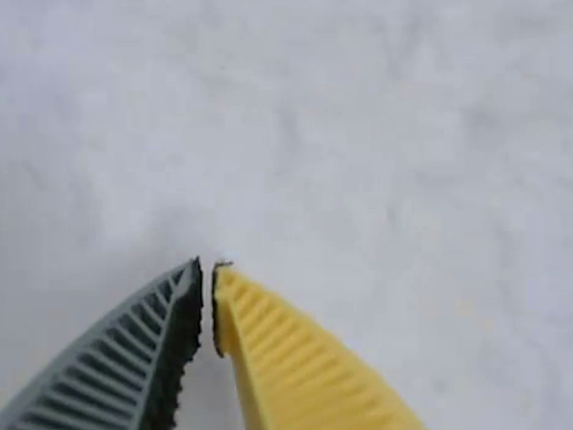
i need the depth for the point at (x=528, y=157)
133 millimeters, roughly.

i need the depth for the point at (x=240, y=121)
145 millimeters, roughly.

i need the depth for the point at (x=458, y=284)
135 millimeters, roughly.

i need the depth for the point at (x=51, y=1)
157 millimeters, roughly.

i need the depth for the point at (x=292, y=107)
143 millimeters, roughly.

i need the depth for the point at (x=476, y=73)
136 millimeters, roughly.

